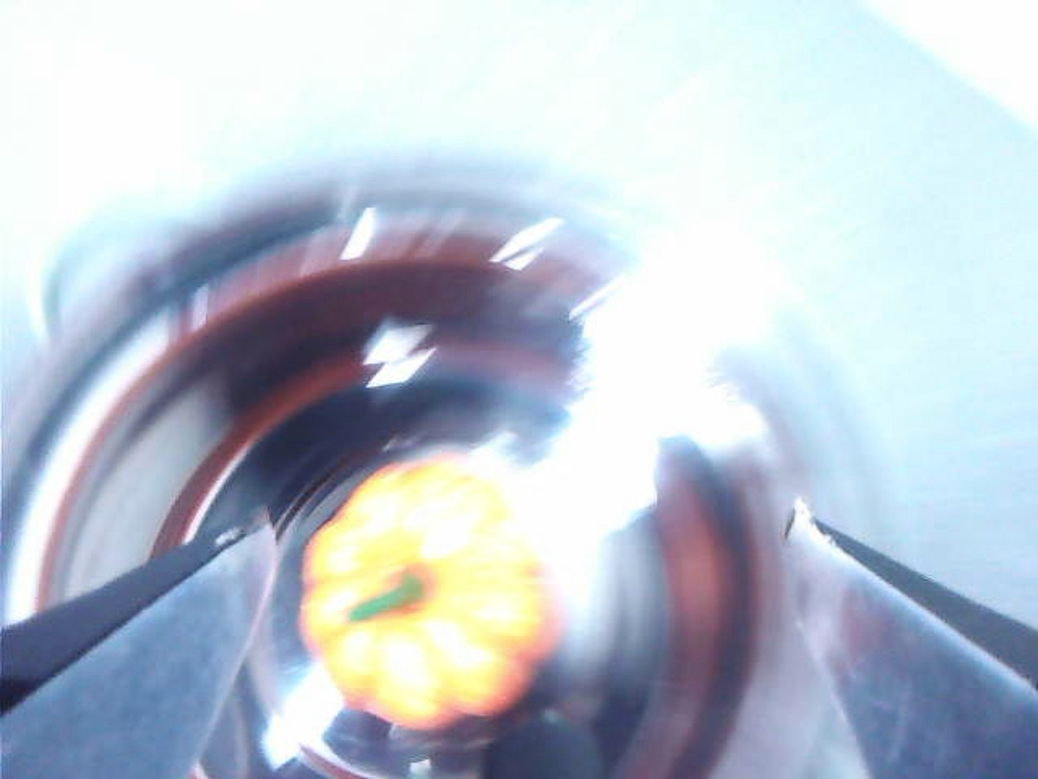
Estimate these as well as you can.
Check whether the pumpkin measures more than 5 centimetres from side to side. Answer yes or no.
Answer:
yes
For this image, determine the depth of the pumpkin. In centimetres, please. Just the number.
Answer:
22.7
